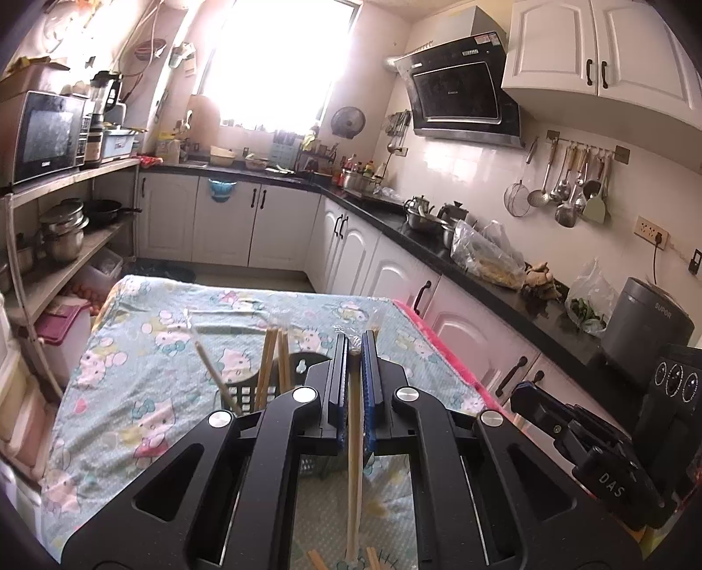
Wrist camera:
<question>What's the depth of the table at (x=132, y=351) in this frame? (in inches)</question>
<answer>About 13.5 inches.</answer>
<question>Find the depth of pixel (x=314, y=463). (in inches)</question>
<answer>The depth is 10.3 inches.</answer>
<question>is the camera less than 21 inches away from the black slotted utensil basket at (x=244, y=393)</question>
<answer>Yes.</answer>
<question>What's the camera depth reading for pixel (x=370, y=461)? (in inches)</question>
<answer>I'd say 12.4 inches.</answer>
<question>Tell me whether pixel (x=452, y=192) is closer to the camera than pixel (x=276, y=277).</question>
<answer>Yes.</answer>
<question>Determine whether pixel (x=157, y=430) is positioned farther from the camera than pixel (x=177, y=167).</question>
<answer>No.</answer>
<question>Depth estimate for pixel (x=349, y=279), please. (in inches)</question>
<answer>Somewhere near 52.9 inches.</answer>
